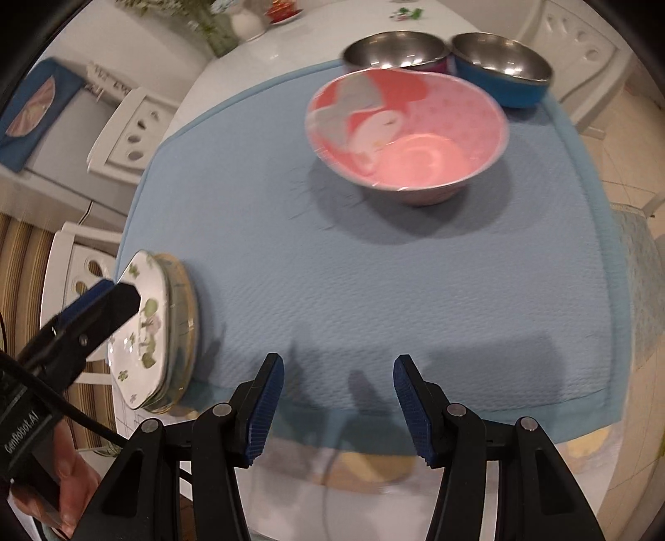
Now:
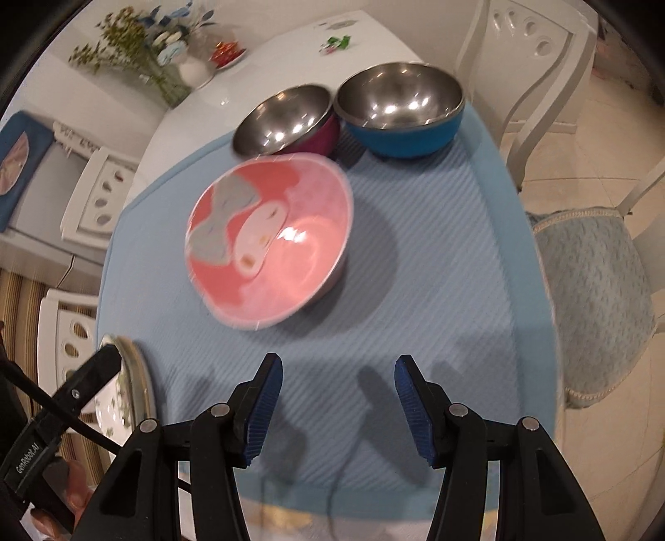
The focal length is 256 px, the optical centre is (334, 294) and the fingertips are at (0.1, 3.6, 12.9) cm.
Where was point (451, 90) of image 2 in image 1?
[543, 66]
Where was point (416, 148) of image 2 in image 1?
[514, 100]
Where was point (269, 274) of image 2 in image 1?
[386, 173]
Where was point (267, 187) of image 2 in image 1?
[392, 95]
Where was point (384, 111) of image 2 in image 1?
[485, 67]
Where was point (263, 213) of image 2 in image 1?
[382, 119]
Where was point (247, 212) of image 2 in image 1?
[367, 113]
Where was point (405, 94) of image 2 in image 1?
[502, 60]
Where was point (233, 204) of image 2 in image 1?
[356, 101]
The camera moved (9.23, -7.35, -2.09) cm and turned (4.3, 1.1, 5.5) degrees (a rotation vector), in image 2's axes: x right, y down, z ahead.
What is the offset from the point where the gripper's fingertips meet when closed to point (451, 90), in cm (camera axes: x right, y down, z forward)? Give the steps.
In image 1: (543, 66)
Lens distortion: too large to triangulate
Estimated depth ≈ 15.2 cm
Right of the camera ≈ 10.2 cm
Down from the camera ≈ -17.8 cm
From the fingertips = (right, down, depth) − fingertips = (10.2, -17.8, 15.2) − (0.1, 3.6, 12.9) = (10.1, -21.4, 2.3) cm
Between the fingers? no
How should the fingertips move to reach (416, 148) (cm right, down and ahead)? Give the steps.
In image 1: (514, 100)
Lens distortion: too large to triangulate
Estimated depth ≈ 17.2 cm
Right of the camera ≈ 6.5 cm
Down from the camera ≈ -11.6 cm
From the fingertips = (right, down, depth) − fingertips = (6.5, -11.6, 17.2) − (0.1, 3.6, 12.9) = (6.4, -15.2, 4.3) cm
Between the fingers? no
